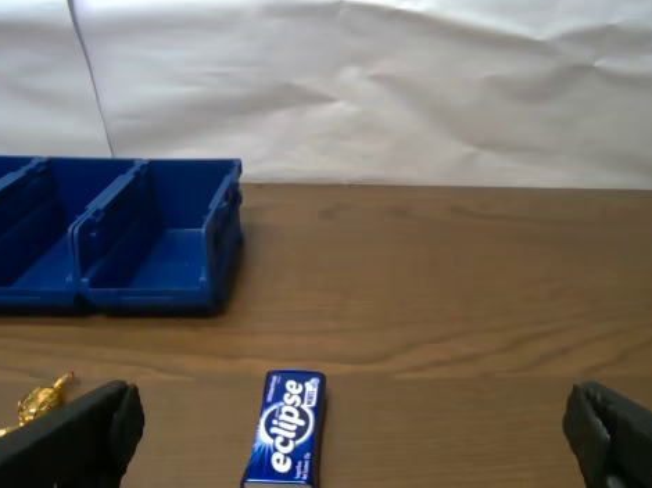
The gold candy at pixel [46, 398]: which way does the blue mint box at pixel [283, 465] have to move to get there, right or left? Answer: left
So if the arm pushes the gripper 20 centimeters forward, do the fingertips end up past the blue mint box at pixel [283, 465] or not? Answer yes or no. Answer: yes
